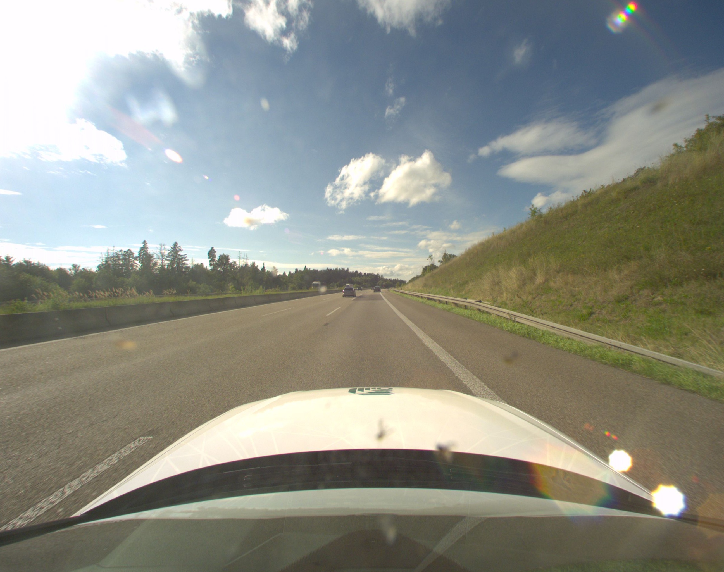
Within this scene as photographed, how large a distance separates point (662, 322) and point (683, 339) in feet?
3.13

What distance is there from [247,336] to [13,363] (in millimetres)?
4629

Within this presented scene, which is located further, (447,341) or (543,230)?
(543,230)

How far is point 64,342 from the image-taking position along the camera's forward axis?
26.2 feet

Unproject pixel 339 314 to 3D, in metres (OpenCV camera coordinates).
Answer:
(-1.55, 1.66, 15.14)

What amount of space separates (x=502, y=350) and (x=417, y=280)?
47.3 metres

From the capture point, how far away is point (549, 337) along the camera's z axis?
691 centimetres

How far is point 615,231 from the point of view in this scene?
14.9m

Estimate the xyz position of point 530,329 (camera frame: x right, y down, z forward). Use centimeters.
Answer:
(475, 129, 787)

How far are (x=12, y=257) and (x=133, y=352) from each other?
7595 cm

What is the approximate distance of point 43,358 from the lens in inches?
243

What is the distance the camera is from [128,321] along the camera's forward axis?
1192 centimetres

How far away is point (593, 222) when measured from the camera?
18.4 metres

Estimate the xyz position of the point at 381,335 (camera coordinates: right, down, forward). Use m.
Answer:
(0.45, 1.57, 8.33)

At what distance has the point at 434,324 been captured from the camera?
34.6ft

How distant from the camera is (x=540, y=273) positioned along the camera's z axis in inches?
589

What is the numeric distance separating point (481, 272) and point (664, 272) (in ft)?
60.4

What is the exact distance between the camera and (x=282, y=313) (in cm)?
1597

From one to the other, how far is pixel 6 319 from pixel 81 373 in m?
6.31

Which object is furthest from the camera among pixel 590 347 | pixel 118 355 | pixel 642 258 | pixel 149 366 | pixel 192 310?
pixel 192 310

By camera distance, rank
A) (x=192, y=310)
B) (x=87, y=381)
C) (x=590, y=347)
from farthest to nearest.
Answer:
(x=192, y=310), (x=590, y=347), (x=87, y=381)

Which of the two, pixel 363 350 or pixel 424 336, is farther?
pixel 424 336

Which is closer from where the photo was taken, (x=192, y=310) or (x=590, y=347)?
(x=590, y=347)
